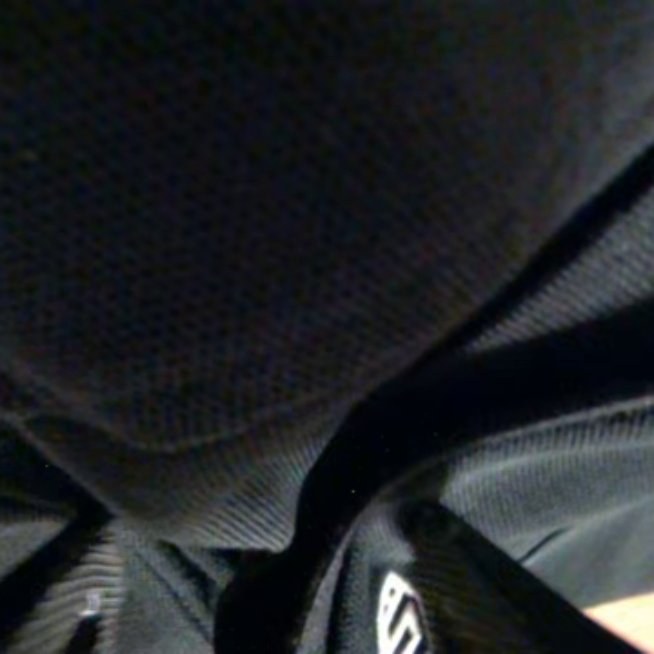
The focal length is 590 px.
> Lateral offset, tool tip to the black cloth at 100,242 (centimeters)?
1.8 cm to the left.
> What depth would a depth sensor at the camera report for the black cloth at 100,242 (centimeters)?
6.7 cm.
